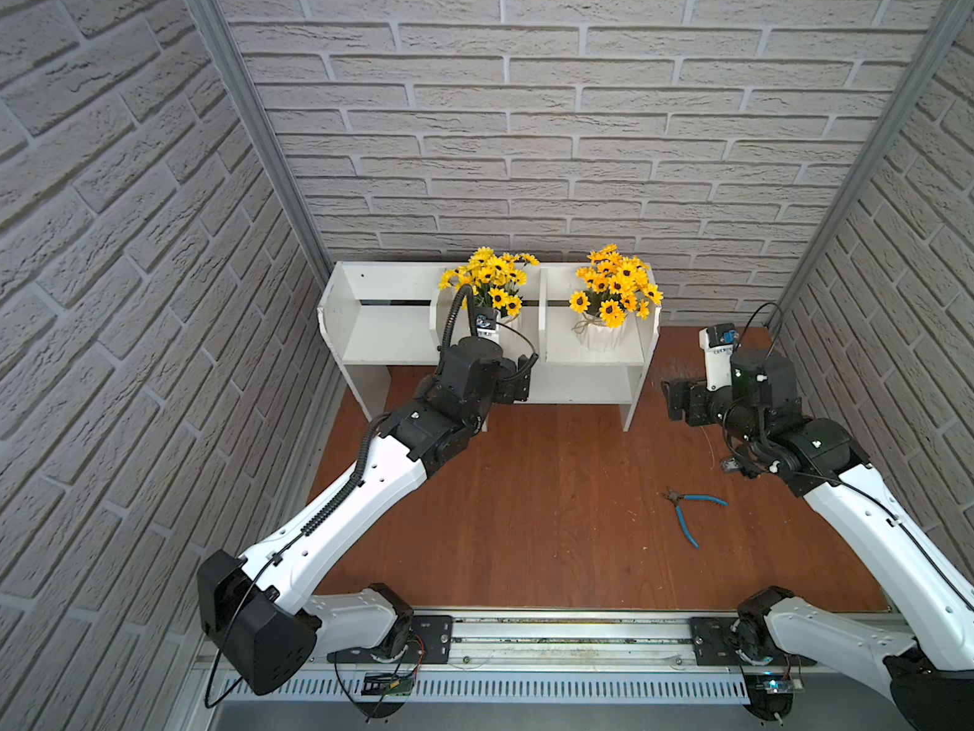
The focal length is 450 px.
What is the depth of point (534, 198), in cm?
100.2
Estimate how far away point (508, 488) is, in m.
0.937
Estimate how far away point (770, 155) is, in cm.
92.2
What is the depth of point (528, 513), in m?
0.906
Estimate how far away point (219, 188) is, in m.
0.771
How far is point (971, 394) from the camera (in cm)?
69.4
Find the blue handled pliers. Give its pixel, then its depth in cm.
(677, 499), 91.7 cm
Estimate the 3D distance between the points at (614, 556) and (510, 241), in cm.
74.2
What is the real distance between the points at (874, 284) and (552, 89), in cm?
73.9
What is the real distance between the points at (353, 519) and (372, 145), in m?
0.776
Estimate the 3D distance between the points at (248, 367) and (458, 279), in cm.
45.1
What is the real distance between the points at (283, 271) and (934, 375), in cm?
126.5
